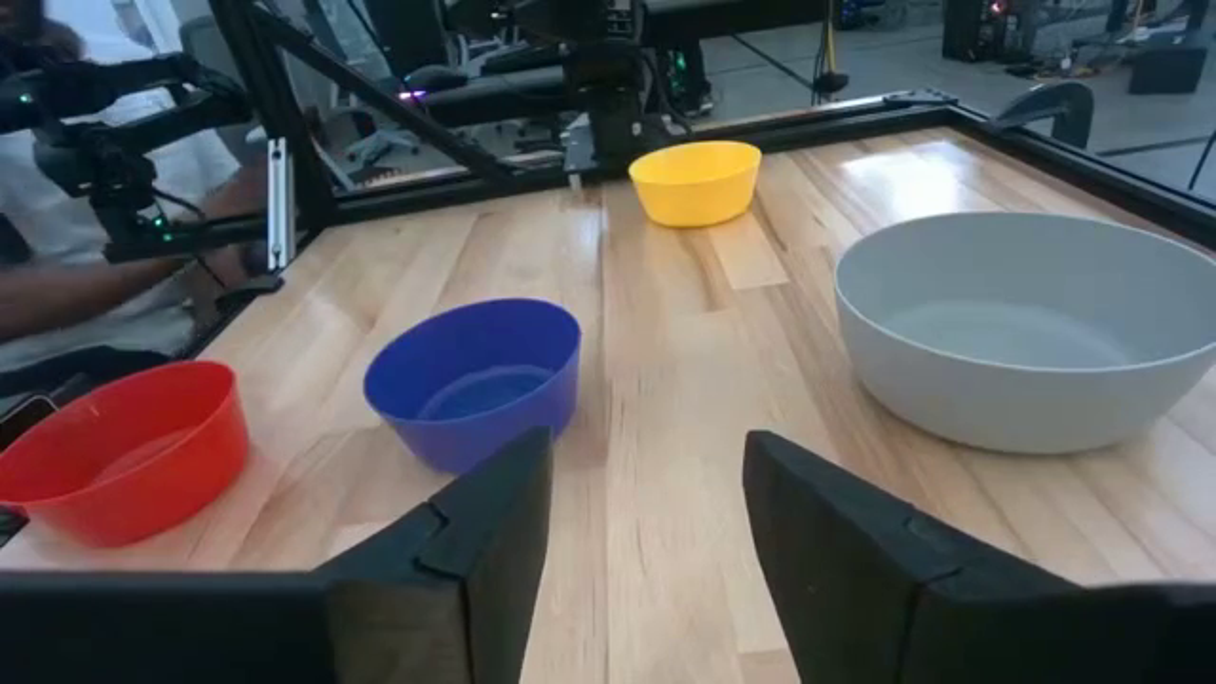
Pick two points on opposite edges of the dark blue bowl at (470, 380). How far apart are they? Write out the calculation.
Actual size ≈ 11.6 cm
Opposite edges: (387, 419), (579, 343)
Size in pixels = √((579 − 387)² + (419 − 343)²) = 206 px
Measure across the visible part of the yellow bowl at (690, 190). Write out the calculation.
Actual size ≈ 10.7 cm
Opposite edges: (636, 189), (756, 180)
Size in pixels = √((756 − 636)² + (189 − 180)²) = 120 px
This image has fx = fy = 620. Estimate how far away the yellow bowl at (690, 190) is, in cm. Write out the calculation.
Distance = focal length × actual size / size in pixels = 620 × 10.7 / 120 = 55.3 cm
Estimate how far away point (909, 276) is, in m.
0.36
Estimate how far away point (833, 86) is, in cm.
121.4
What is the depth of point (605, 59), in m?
0.63
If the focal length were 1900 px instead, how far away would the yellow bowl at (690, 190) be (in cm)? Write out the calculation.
Distance = focal length × actual size / size in pixels = 1900 × 10.7 / 120 = 169.4 cm
